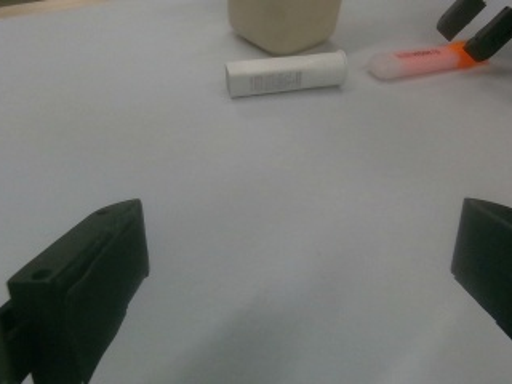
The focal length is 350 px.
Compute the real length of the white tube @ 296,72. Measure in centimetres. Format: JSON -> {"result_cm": 8.7}
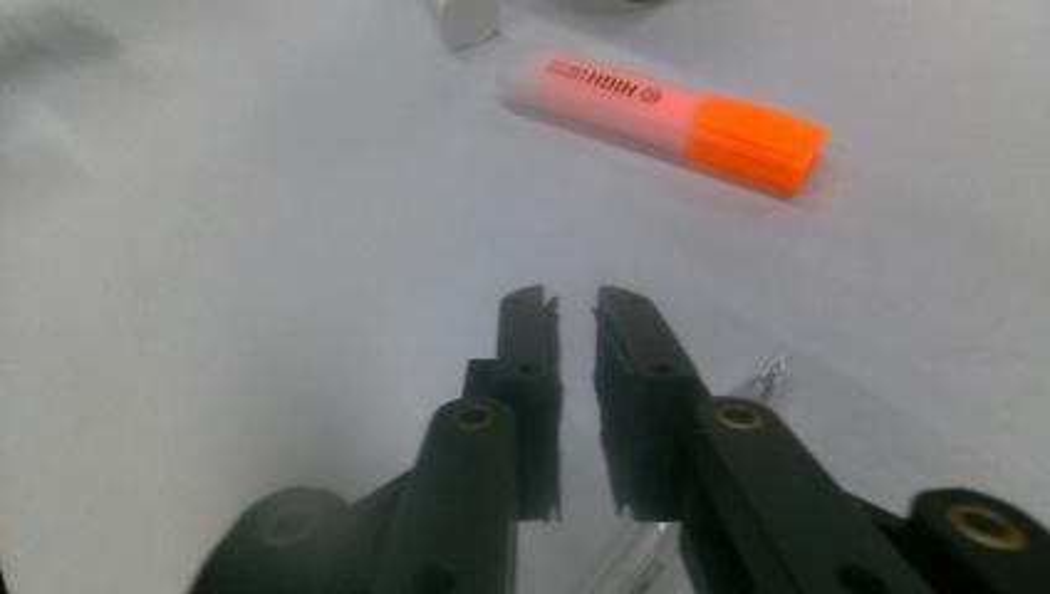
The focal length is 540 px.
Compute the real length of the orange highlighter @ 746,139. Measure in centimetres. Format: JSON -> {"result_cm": 11.9}
